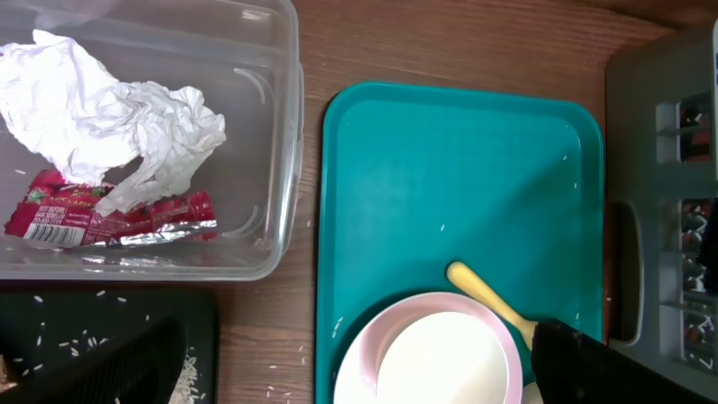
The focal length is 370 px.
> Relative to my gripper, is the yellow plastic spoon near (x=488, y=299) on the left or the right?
Right.
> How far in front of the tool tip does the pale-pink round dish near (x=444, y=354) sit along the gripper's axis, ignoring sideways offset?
~7.2 inches.
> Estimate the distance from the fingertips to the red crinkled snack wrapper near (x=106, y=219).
~9.9 inches.
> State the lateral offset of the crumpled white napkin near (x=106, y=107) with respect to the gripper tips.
Left 7.5 inches.
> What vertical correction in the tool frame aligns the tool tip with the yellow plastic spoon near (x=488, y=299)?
Down 6.8 inches.
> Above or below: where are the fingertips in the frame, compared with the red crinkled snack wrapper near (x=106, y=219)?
Below.
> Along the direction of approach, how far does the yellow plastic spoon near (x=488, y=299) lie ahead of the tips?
~8.4 inches.
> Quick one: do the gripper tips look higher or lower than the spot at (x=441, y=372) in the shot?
Higher.
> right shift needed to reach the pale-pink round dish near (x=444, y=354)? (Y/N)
Y.
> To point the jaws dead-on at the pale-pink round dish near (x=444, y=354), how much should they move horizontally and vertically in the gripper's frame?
Right 3.2 inches; down 8.5 inches.
